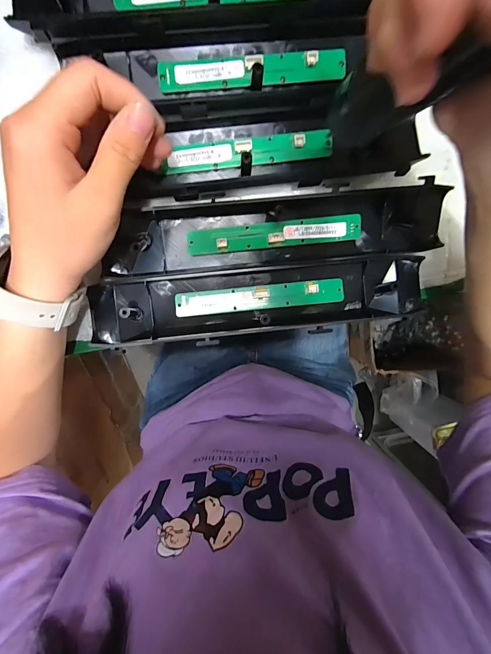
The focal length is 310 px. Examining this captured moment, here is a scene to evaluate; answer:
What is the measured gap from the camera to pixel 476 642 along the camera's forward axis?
151 millimetres

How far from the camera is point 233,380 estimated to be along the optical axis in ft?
1.357

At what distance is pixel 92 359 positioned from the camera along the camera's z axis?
2.590 ft

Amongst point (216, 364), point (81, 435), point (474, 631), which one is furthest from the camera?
point (81, 435)

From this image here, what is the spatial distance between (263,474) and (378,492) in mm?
89

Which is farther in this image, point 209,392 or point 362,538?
point 209,392

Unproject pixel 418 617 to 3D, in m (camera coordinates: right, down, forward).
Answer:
(0.090, 0.152, 0.163)

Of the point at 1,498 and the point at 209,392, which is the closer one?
the point at 1,498

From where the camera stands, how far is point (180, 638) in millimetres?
170

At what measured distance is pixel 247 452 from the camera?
0.954 feet

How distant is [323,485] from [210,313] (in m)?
0.160

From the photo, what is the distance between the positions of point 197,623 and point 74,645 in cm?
6.9

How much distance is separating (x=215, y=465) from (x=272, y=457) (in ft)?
0.171

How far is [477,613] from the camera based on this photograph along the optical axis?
0.521 ft

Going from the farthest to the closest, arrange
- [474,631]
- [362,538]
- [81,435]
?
[81,435], [362,538], [474,631]

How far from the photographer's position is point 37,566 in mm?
213

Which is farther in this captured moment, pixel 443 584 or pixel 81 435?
pixel 81 435

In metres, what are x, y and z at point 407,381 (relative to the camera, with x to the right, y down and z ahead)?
(0.524, 0.176, 1.008)

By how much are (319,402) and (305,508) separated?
19.8 cm

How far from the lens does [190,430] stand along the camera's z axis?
349mm

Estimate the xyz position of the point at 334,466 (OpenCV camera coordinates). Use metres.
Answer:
(0.074, 0.115, 0.257)

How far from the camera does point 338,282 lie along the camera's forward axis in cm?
26.1

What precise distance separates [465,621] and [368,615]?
0.155 ft
